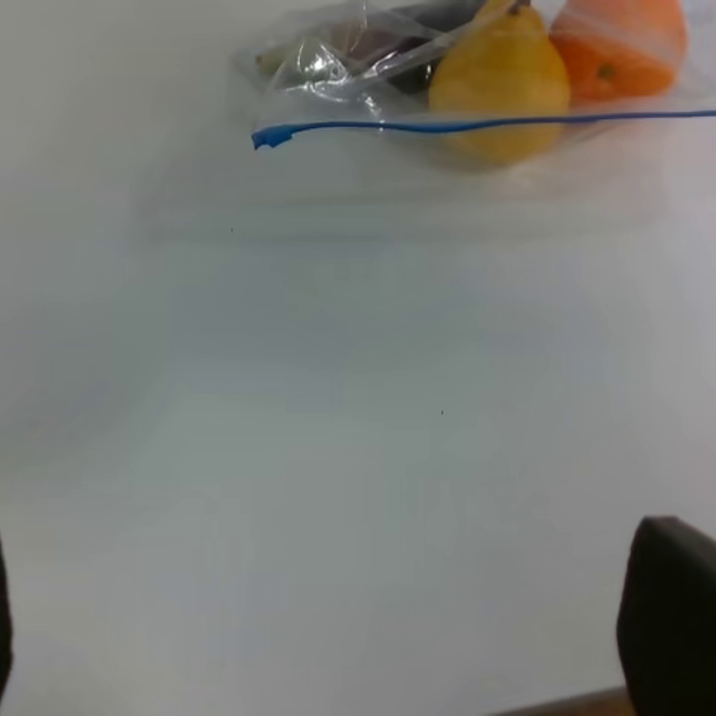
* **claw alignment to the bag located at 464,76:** 9 cm to the right, then 2 cm up.
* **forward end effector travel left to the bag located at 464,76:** 42 cm.
